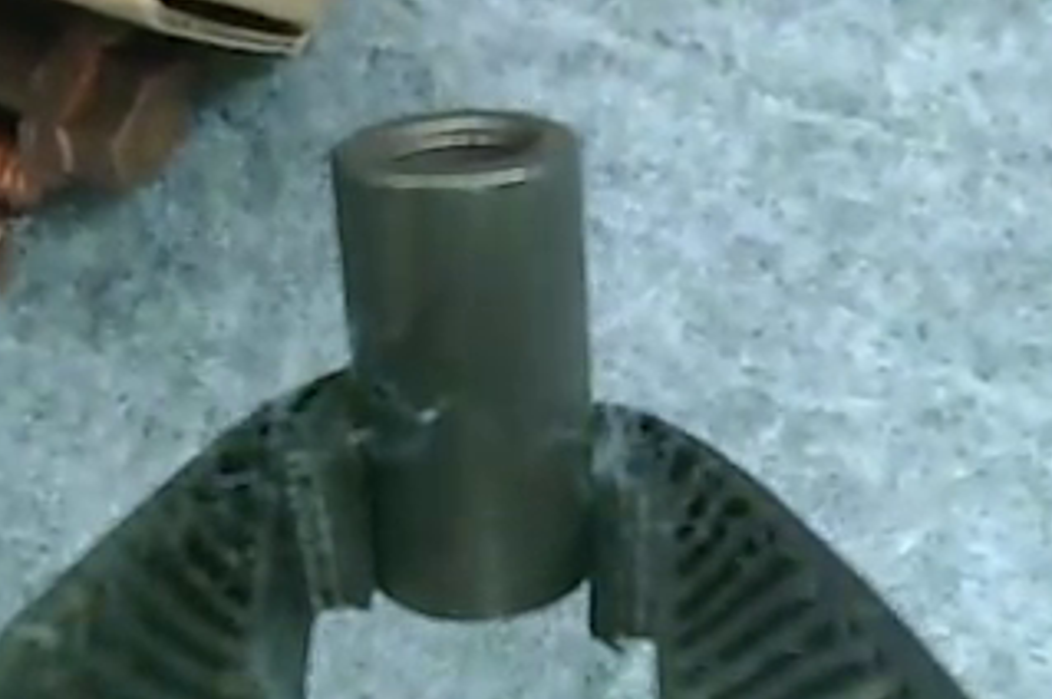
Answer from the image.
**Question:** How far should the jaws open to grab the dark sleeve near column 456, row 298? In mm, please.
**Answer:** The width across the dark sleeve near column 456, row 298 works out to 16 millimetres.

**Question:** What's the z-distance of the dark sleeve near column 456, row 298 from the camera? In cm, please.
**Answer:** The camera is separated from the dark sleeve near column 456, row 298 by 9.7 centimetres.

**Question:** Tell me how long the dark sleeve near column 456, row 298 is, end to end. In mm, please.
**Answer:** In the real world, the longest dimension of the dark sleeve near column 456, row 298 is about 36 millimetres.

